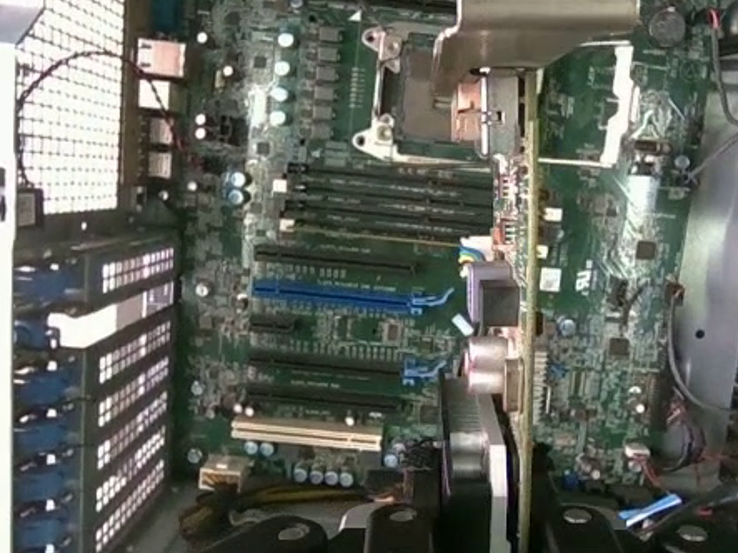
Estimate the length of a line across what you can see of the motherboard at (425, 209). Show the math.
Actual size: about 29.6 cm
Edges: (150, 175), (679, 242)
Size in pixels = sqrt((679 - 150)^2 + (242 - 175)^2) = 533 px
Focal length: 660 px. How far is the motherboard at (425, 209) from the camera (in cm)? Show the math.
Depth = focal length * actual size / size in pixels = 660 * 29.6 / 533 = 36.7 cm
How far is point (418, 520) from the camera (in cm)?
10.8
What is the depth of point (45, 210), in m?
0.263
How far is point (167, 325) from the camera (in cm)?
36.1
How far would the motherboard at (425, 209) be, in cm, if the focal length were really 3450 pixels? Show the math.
Depth = focal length * actual size / size in pixels = 3450 * 29.6 / 533 = 191.6 cm
